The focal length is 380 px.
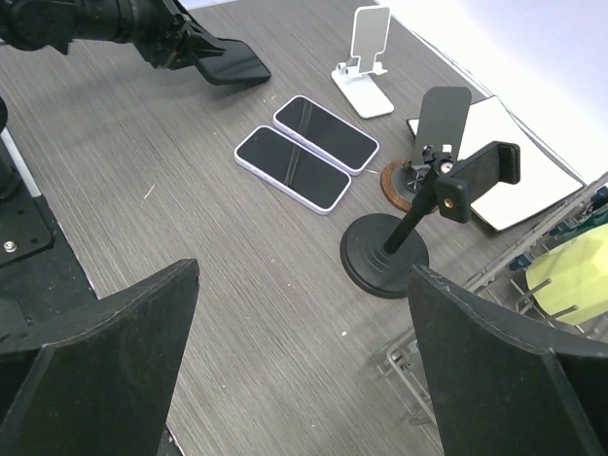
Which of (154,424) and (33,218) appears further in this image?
(33,218)

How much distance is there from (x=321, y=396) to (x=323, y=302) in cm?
9.7

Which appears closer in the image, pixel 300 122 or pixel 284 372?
pixel 284 372

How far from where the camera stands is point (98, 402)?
82 millimetres

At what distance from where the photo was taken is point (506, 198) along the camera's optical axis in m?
0.542

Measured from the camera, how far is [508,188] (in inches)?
21.79

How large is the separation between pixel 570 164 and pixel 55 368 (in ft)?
2.534

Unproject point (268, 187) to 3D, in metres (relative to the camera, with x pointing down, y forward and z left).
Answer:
(-0.052, 0.490, 0.046)

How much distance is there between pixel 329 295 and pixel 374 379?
10.0cm

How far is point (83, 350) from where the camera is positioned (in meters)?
0.076

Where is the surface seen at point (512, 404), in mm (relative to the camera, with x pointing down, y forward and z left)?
(34, 72, -40)

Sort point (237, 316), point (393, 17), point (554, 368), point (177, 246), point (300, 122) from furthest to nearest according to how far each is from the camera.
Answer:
1. point (393, 17)
2. point (300, 122)
3. point (177, 246)
4. point (237, 316)
5. point (554, 368)

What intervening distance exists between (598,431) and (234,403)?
0.346m

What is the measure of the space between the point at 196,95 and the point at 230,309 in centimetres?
32.2

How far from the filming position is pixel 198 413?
1.133 feet

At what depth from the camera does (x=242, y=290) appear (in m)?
0.413

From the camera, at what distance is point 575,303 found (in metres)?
0.390

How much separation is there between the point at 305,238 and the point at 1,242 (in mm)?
317

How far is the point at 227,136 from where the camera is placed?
52.0 centimetres

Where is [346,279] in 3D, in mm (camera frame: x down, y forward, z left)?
(60, 444, -50)

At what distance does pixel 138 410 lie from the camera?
10.0 cm

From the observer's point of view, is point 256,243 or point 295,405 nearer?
point 295,405

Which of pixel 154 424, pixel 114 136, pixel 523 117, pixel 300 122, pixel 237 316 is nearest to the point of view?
pixel 154 424
